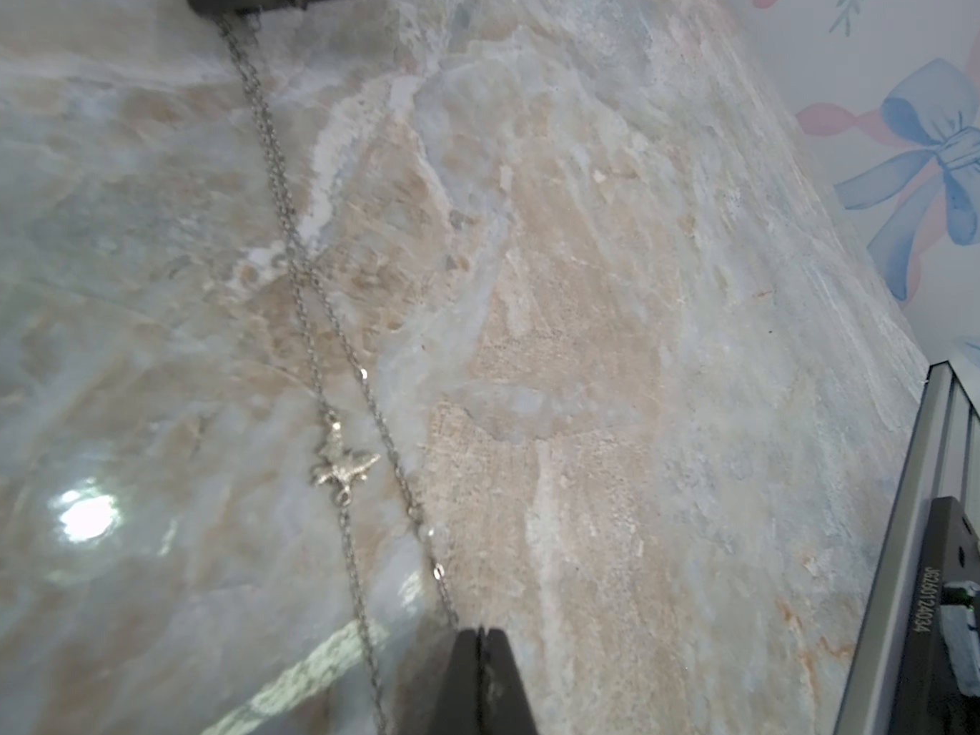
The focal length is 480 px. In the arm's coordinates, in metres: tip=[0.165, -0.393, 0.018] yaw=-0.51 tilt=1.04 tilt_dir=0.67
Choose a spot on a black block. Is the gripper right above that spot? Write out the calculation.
Black block: pixel (921, 608)
Going straight down, the gripper lands at: (464, 646)
Error right in the picture ≈ 0.244 m
Error up in the picture ≈ 0.010 m
Picture right, in the arm's axes = (cos(yaw), sin(yaw)) = (cos(-0.51), sin(-0.51)) = (0.873, -0.488)
Picture up, in the arm's axes = (-sin(yaw), cos(yaw)) = (0.488, 0.873)
Move = error right × picture right + error up × picture up = 0.244 × (0.873, -0.488) + 0.010 × (0.488, 0.873) = (0.218, -0.110) m
Goal = tip + move = (0.165, -0.393) + (0.218, -0.110) = (0.383, -0.503) m
Distance to move = √(0.218² + (-0.110)²) = 0.244 m
Lined up (within 0.02 m)? 0.244 ≥ 0.02, so no
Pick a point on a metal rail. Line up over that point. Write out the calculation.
Metal rail: pixel (898, 533)
Going straight down, the gripper lands at: (464, 646)
Error right in the picture ≈ 0.260 m
Error up in the picture ≈ 0.042 m
Picture right, in the arm's axes = (cos(yaw), sin(yaw)) = (cos(-0.51), sin(-0.51)) = (0.873, -0.488)
Picture up, in the arm's axes = (-sin(yaw), cos(yaw)) = (0.488, 0.873)
Move = error right × picture right + error up × picture up = 0.260 × (0.873, -0.488) + 0.042 × (0.488, 0.873) = (0.247, -0.090) m
Goal = tip + move = (0.165, -0.393) + (0.247, -0.090) = (0.412, -0.483) m
Distance to move = √(0.247² + (-0.090)²) = 0.263 m
Lined up before the move (within 0.02 m)? 0.263 ≥ 0.02, so no
